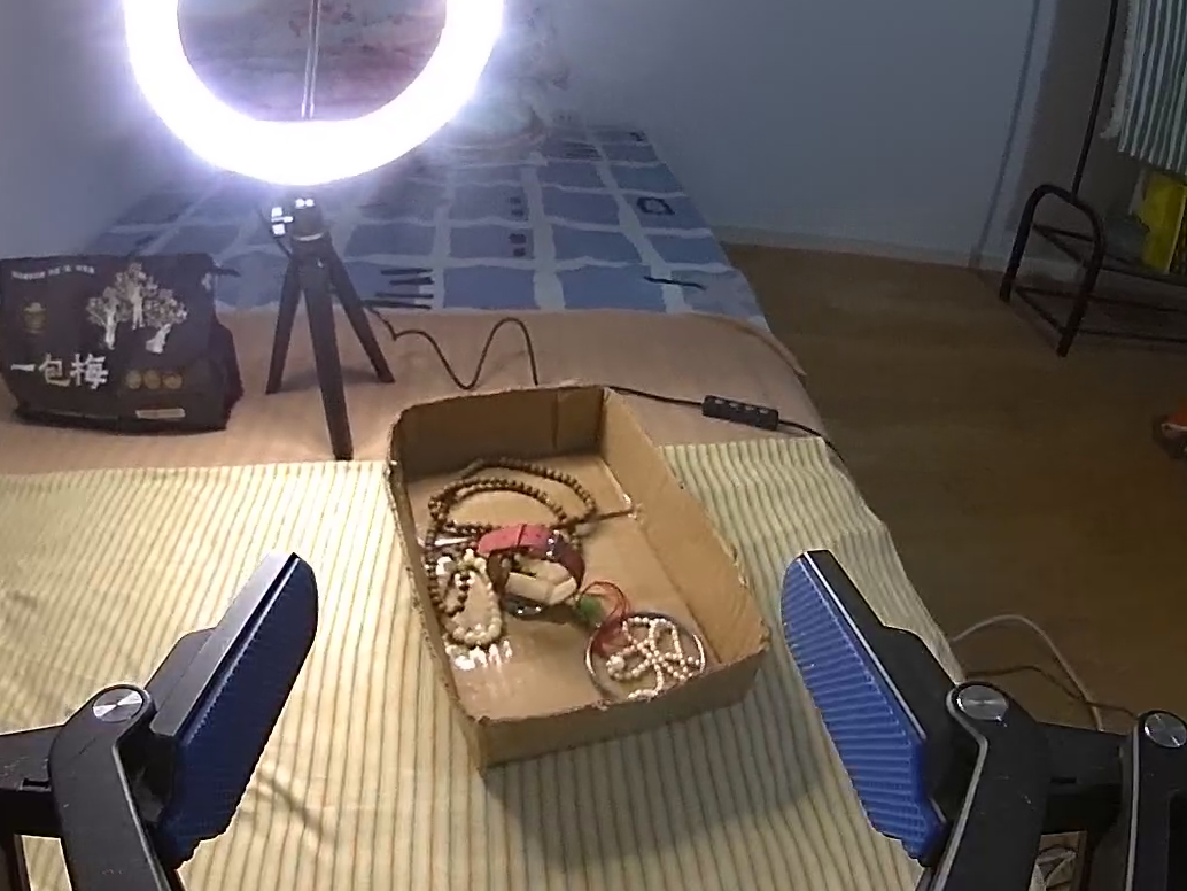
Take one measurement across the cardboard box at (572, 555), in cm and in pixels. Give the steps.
Physical span ≈ 18.4 cm
Opposite edges: (418, 597), (710, 519)
Span in pixels = sqrt((710 - 418)^2 + (597 - 519)^2) = 302 px
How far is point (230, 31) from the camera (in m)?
0.403
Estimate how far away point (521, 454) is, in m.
0.541
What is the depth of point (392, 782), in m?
0.316
